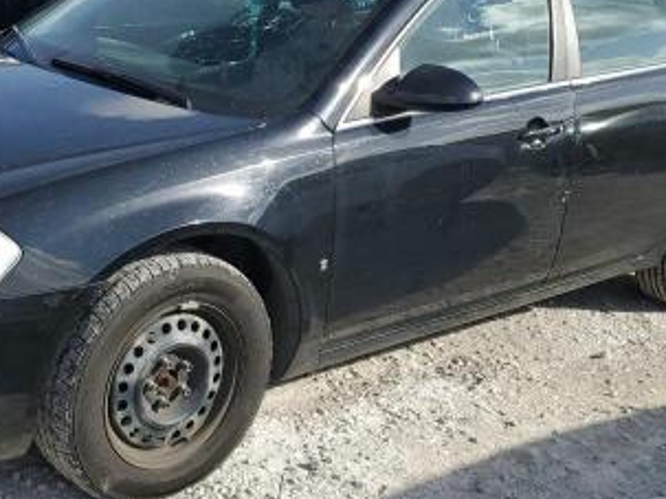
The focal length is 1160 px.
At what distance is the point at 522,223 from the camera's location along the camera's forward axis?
4.16 metres

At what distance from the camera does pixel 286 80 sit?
3627 mm

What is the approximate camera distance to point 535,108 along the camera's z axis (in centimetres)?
412

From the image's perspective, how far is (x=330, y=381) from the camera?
4.25 m

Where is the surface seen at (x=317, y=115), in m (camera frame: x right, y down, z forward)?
(-0.05, -0.40, 3.50)

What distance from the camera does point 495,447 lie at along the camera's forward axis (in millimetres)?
3950

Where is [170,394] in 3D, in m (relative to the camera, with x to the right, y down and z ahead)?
(-0.46, 0.41, 3.25)

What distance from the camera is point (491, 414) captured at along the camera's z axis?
4163 millimetres

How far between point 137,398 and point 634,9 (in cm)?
269

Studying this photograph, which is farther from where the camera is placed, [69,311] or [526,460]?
[526,460]

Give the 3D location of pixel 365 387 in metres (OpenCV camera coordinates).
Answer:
(0.12, 0.50, 4.24)

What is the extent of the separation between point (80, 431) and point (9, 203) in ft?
2.06

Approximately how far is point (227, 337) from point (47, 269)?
643 millimetres

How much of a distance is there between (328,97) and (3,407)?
1356 millimetres

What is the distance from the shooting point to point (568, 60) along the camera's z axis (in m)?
4.31

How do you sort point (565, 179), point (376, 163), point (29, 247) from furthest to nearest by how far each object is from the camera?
1. point (565, 179)
2. point (376, 163)
3. point (29, 247)

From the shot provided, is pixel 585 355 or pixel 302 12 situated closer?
pixel 302 12

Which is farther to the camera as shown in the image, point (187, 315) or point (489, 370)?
point (489, 370)

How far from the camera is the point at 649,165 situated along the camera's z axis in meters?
4.67

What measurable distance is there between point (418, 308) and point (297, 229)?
0.69 m

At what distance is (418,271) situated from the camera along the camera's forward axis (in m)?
3.82

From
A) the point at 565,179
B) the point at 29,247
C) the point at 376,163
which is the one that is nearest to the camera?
the point at 29,247

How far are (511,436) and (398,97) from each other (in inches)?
49.6
